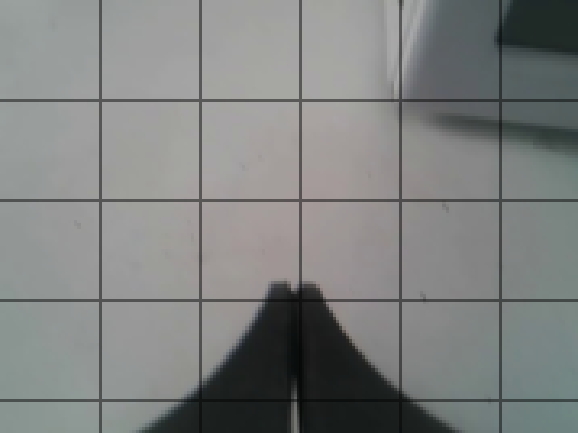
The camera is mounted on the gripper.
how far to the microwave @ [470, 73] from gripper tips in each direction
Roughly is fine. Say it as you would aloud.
right five inches / up two inches / forward eight inches
